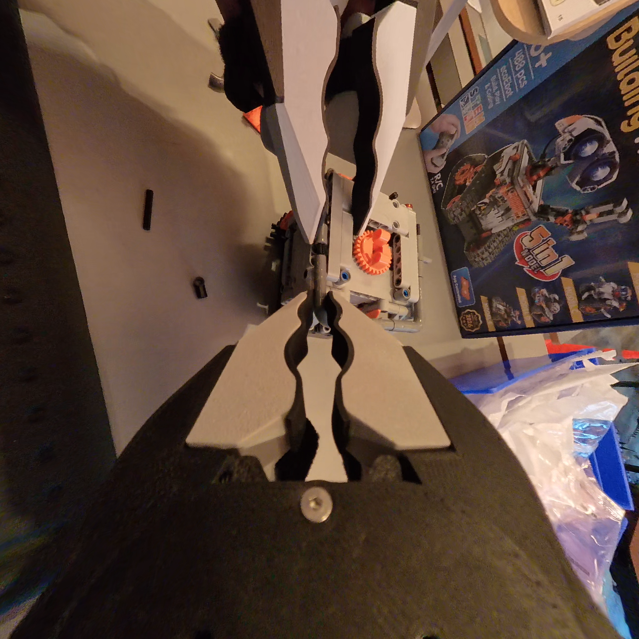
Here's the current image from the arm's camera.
> What's the distance between the surface at (240, 193) and the surface at (84, 279), in inches?
5.4 inches.
> checking depth order, the surface at (553, 389) or the surface at (84, 279) nearer the camera?
The surface at (84, 279).
> What's the camera's distance to the surface at (267, 388), in inches?
3.1 inches.
> What is the Euclidean distance between the surface at (267, 388) and the surface at (604, 201), in inches?
13.9 inches.
